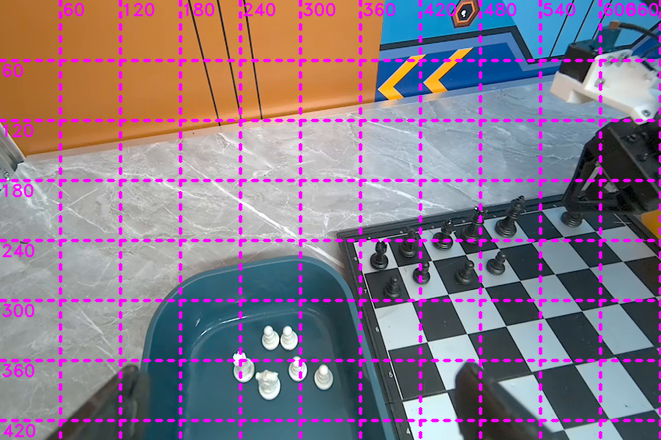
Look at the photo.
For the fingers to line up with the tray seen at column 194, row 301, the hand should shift 0.091 meters left.
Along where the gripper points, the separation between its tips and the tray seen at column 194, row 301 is 0.169 meters.
